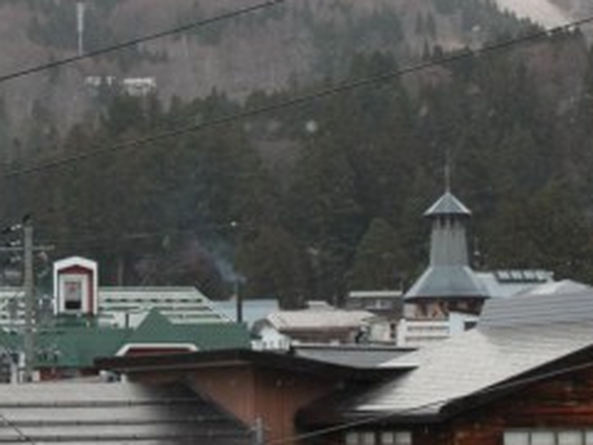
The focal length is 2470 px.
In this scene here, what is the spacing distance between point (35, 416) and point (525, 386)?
7568 millimetres

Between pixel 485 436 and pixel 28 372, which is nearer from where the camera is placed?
pixel 485 436

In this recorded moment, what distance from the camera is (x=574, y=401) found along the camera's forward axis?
3714cm

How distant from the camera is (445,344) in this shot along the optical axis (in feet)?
136

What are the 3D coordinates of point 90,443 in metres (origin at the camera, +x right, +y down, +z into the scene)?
(-3.16, 3.38, 37.81)

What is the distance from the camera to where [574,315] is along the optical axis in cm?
3982

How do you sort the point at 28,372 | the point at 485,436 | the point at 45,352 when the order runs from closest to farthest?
1. the point at 485,436
2. the point at 28,372
3. the point at 45,352

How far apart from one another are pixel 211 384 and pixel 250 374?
109cm

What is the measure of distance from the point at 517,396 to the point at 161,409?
595 cm

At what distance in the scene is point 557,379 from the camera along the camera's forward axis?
121 feet

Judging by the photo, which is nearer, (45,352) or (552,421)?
(552,421)

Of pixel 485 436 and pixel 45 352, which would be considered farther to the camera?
pixel 45 352

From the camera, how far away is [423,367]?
40.0 metres

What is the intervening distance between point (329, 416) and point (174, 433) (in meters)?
2.45

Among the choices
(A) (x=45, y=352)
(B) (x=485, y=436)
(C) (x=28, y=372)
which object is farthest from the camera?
(A) (x=45, y=352)

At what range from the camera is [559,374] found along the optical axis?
3681 cm

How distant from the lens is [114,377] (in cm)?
4420

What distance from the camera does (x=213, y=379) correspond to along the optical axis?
39812 mm

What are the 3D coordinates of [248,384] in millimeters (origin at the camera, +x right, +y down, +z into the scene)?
(-764, 2560, 39168)

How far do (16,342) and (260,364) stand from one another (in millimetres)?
38245

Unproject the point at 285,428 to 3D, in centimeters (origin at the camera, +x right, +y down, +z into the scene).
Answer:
(-18, 328, 3940)

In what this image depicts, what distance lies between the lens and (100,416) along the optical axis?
38641mm

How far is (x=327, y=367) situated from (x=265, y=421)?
1312mm
